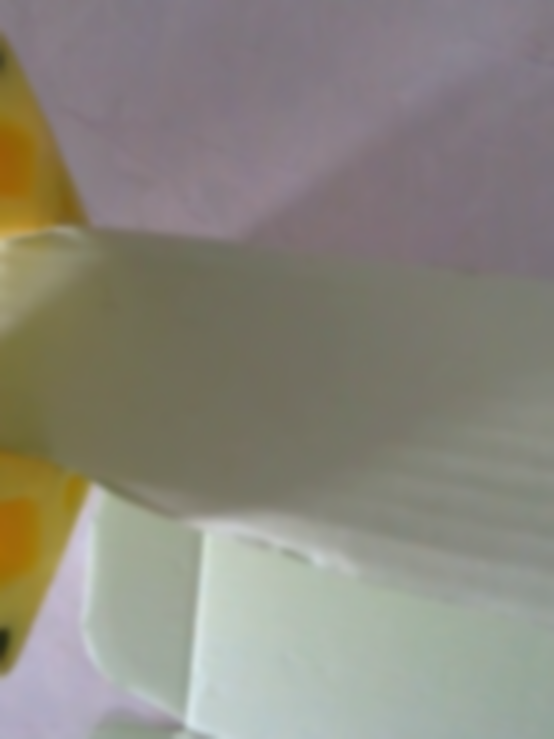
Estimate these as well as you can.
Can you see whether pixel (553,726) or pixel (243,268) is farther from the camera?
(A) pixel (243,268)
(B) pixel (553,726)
(B)
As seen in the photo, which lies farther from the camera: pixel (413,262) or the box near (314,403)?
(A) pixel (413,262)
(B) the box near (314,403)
(A)
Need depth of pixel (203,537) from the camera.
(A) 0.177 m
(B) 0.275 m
(A)
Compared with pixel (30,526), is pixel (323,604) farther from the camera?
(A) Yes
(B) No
(A)
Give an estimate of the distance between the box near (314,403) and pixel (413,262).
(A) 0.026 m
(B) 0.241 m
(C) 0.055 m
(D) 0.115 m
(D)
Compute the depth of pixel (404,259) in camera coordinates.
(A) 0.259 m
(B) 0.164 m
(B)
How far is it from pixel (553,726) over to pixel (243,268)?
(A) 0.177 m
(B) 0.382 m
(A)
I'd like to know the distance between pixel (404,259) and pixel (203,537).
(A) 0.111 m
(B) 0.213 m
(A)
